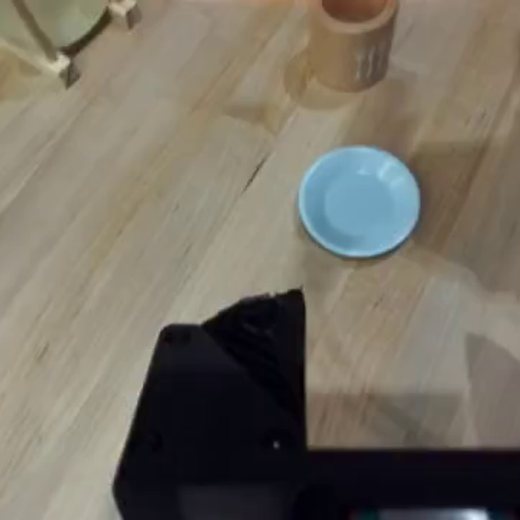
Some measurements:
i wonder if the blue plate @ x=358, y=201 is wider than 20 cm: No
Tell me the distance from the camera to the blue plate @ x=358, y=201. Roughly 34.9 cm
